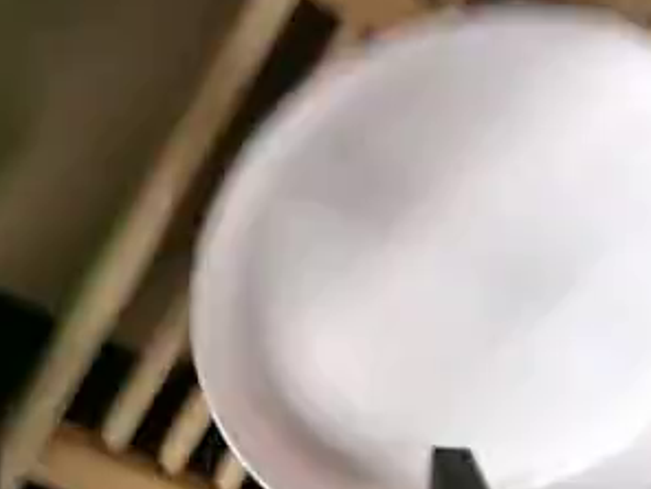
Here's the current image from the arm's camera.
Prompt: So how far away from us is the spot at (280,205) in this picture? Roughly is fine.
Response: Depth: 26 centimetres.

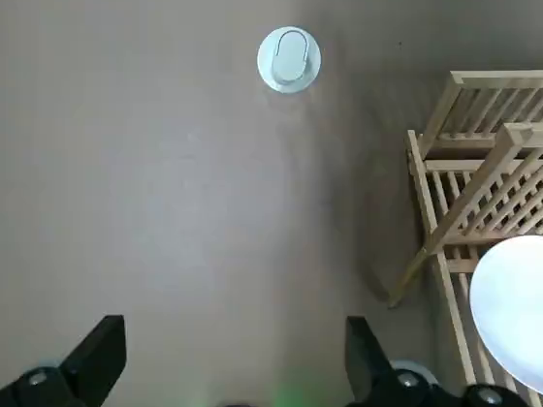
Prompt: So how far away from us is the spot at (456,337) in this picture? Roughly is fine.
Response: Depth: 44 centimetres.

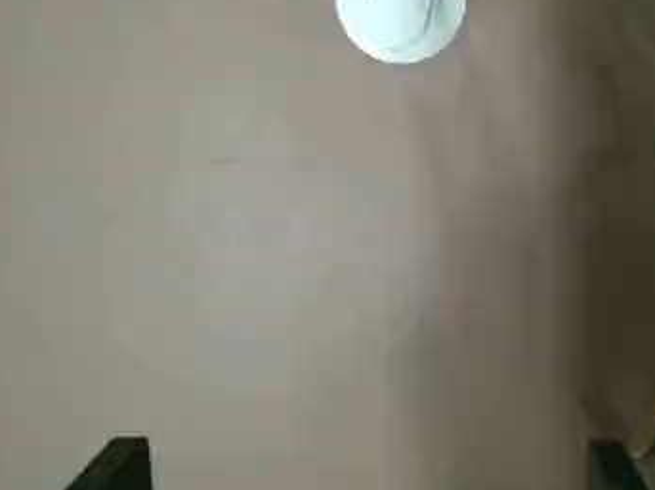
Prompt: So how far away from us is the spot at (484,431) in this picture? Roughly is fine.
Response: Depth: 64 centimetres.

